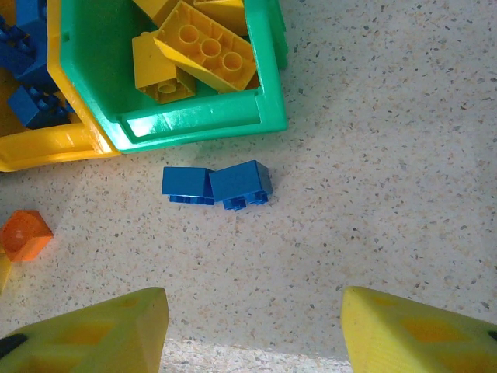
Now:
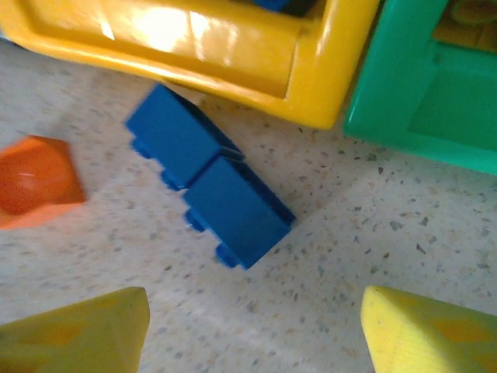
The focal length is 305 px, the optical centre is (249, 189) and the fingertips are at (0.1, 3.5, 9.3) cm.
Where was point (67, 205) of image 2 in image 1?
[41, 238]
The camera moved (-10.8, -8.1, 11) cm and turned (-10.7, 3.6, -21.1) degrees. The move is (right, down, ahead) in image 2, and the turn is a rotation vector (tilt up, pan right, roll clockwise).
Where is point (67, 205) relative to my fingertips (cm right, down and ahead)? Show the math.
Match in image 1: (41, 238)
Lens distortion: small
Corrected for the turn = (41, 238) rotated by (10.7, -3.6, 21.1) degrees = (16, 97)
Disparity in y = 97 - 205 = -108 px
Pixels from centre = 97 - 189 = -92 px
Depth = (focal length * move down - pixels from centre * move ahead) / disparity = (305 * (-8.1) - (-92) * 11) / (-108) = (-2470.5 - (-1012)) / (-108) = -1458.5 / (-108) = 13.5 cm
Right of the camera = (x - centre x) * depth / focal length = (67 - 249) * 13.5 / 305 = -8.1 cm
Down from the camera = (y - centre y) * depth / focal length = (205 - 189) * 13.5 / 305 = 0.7 cm
Offset = (right, down, depth) - fingertips = (-8.1, 0.7, 13.5) - (0.1, 3.5, 9.3) = (-8.2, -2.8, 4.2) cm
Between the fingers? no
